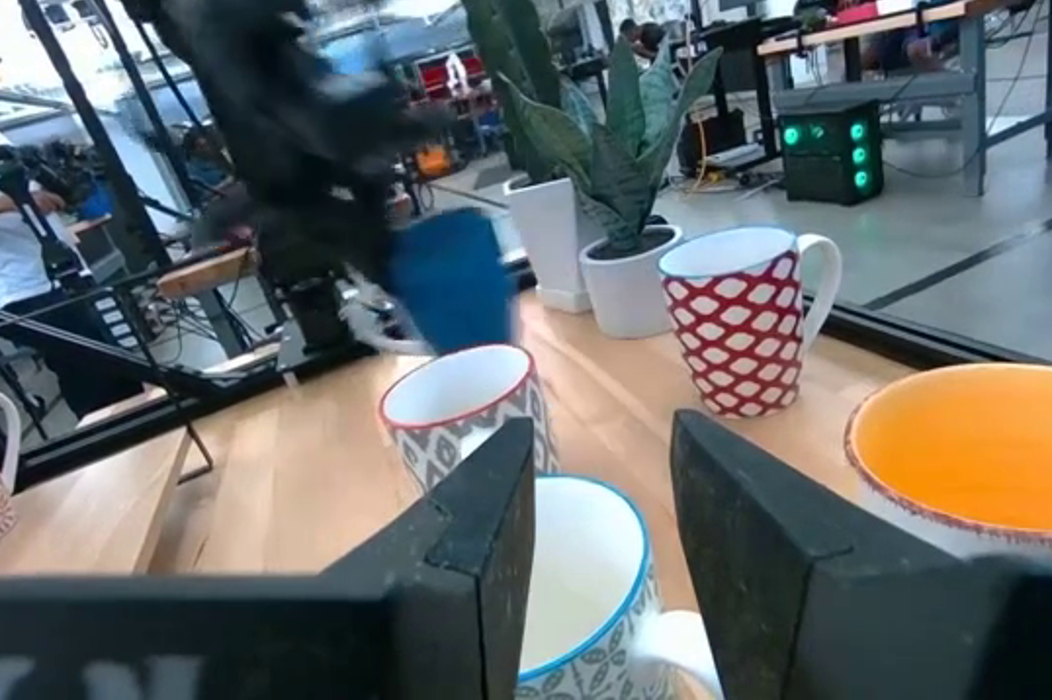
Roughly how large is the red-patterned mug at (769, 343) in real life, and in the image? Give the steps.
Actual size ≈ 11.4 cm
Edges: (741, 230), (785, 404)
Size in the image = √((785 - 741)² + (404 - 230)²) = 179 px
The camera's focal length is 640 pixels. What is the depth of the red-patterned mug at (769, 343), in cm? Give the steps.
Distance = focal length × actual size / size in the image = 640 × 11.4 / 179 = 40.8 cm
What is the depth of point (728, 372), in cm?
39.1
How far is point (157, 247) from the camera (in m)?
1.875
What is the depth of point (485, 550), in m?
0.064
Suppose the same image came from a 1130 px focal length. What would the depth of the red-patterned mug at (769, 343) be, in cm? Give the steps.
Distance = focal length × actual size / size in the image = 1130 × 11.4 / 179 = 72.0 cm
